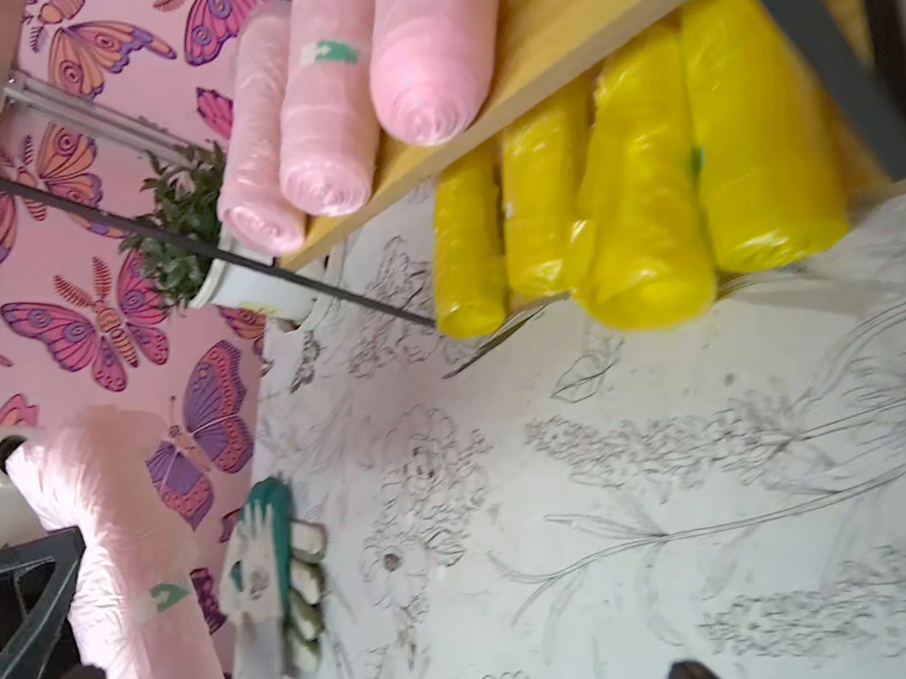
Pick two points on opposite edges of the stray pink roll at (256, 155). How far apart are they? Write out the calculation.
Actual size ~ 13.1 cm
Opposite edges: (247, 22), (264, 251)
Size in pixels = sqrt((264 - 247)**2 + (251 - 22)**2) = 230 px
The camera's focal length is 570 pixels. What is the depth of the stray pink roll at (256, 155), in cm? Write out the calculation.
Depth = focal length * actual size / size in pixels = 570 * 13.1 / 230 = 32.5 cm
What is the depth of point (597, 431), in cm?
35.8
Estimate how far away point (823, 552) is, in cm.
25.4
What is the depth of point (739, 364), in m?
0.296
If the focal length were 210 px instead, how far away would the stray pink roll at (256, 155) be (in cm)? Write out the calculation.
Depth = focal length * actual size / size in pixels = 210 * 13.1 / 230 = 12.0 cm
